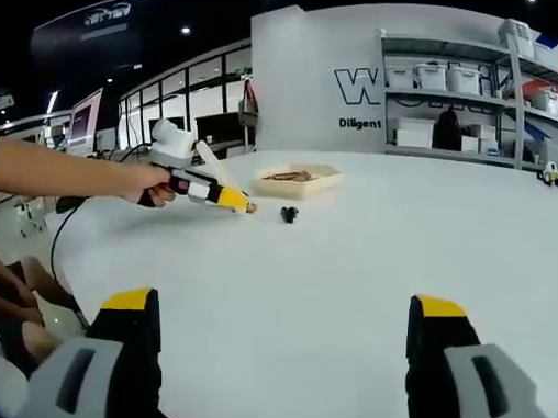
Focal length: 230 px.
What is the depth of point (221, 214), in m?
0.391
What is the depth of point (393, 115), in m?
2.287
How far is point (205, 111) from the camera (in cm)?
385.9
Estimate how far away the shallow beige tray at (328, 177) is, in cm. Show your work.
Real size ≈ 18.1 cm
Edges: (253, 181), (339, 181)
Size in pixels = 339 − 253 = 86 px
Depth = focal length × real size / size in pixels = 230 × 18.1 / 86 = 48.4 cm
